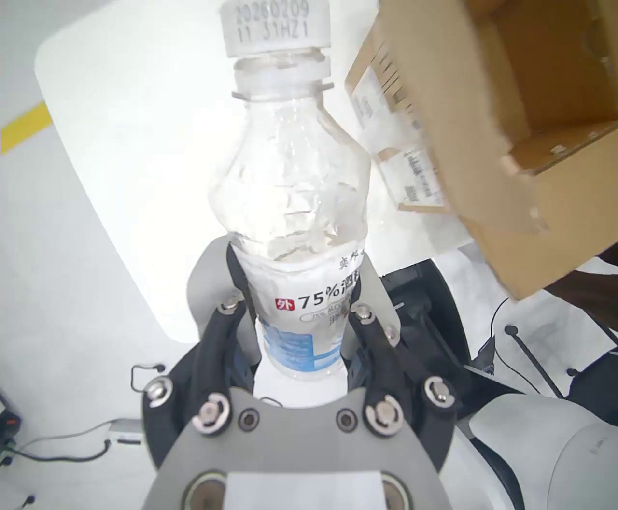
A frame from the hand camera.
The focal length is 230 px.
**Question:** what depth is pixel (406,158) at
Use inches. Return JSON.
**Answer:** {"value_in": 12.1}

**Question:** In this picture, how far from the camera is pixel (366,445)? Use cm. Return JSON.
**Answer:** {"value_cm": 5.5}

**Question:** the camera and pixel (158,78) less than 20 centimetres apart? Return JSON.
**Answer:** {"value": false}

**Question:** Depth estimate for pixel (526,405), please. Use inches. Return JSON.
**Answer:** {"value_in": 16.6}

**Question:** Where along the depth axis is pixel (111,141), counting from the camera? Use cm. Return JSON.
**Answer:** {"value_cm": 36.7}

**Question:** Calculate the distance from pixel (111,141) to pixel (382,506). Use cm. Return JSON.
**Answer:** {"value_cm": 52.7}

